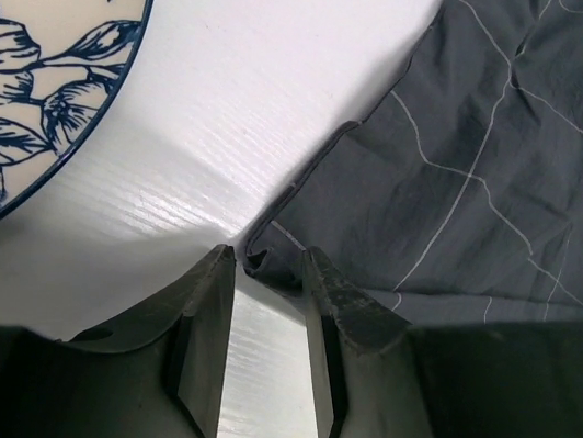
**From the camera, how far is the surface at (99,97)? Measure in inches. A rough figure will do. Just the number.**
5

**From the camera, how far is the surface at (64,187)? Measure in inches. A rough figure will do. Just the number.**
5

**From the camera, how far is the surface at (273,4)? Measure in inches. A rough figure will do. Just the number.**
7

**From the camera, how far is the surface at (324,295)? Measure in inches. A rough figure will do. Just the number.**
4

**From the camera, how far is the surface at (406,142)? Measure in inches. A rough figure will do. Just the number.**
9

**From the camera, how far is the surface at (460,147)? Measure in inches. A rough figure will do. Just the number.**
10

